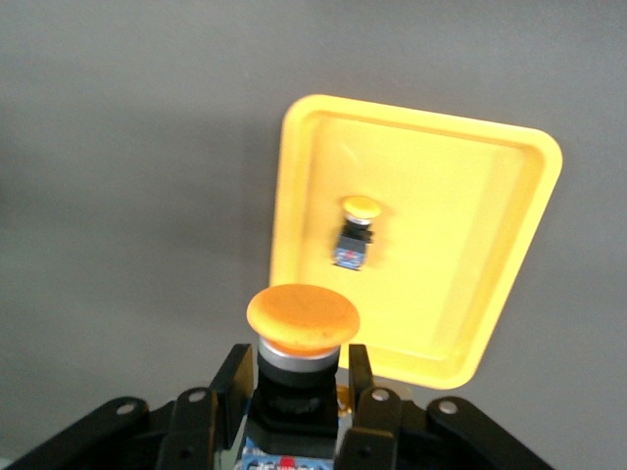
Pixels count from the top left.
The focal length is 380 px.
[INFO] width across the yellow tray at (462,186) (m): 0.265
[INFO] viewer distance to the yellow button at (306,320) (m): 0.123
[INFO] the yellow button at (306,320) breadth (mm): 37
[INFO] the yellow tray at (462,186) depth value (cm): 39.8
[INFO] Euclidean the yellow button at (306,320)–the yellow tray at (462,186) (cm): 32.7
